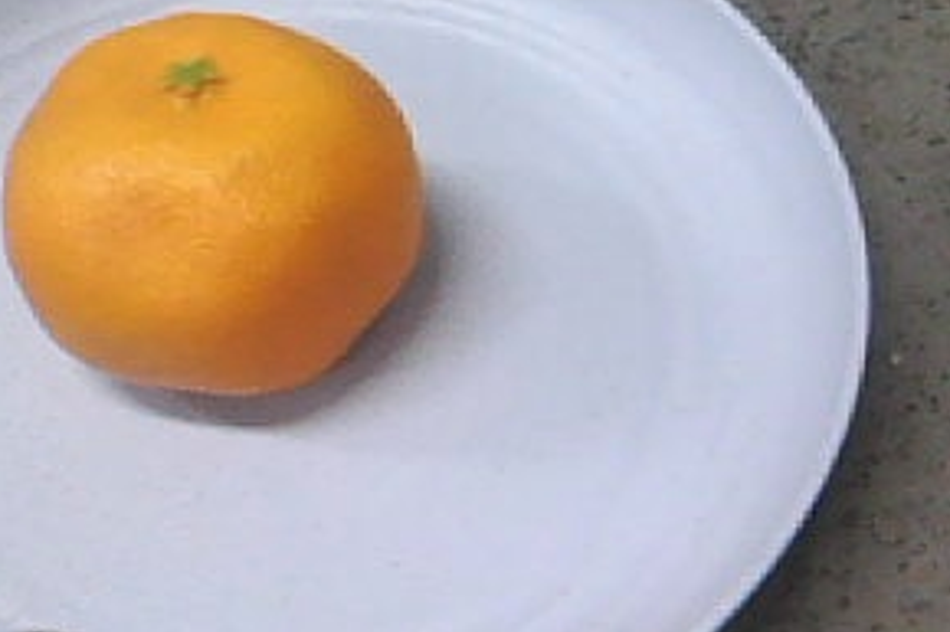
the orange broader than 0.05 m yes
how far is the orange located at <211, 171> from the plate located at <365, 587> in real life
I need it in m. about 0.079 m
